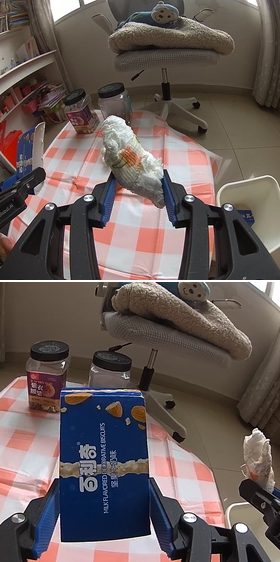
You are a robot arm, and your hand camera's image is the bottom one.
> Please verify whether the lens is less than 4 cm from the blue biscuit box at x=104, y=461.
nope
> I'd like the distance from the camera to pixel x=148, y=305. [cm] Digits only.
45.7
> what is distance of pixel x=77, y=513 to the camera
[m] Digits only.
0.089
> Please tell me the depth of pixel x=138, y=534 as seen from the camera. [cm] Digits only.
9.5
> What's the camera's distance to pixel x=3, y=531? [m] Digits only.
0.049
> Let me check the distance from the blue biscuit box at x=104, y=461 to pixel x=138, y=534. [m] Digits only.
0.050
